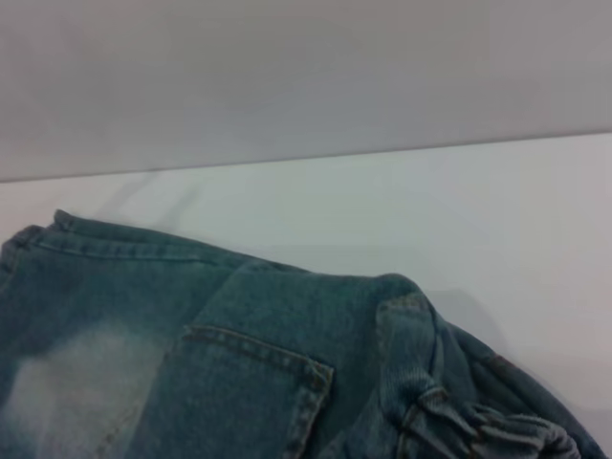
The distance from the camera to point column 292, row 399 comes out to 0.27 metres.
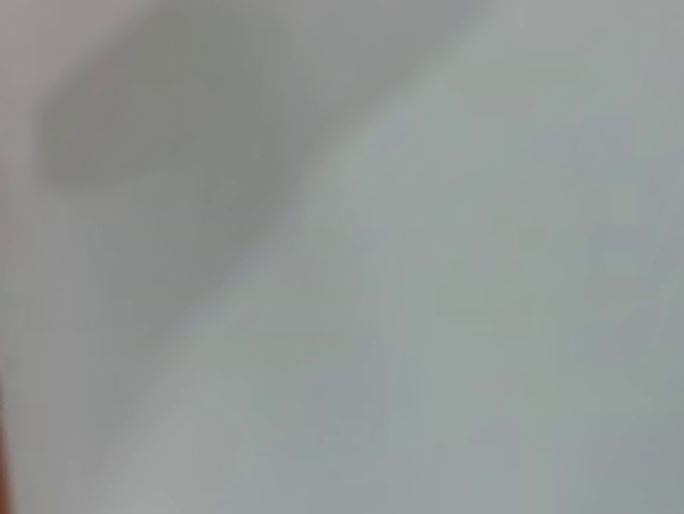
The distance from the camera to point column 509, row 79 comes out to 0.33 metres.
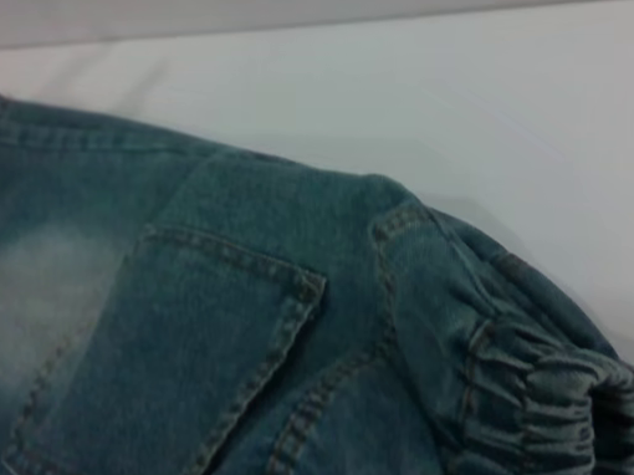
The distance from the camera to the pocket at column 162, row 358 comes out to 0.31 metres.
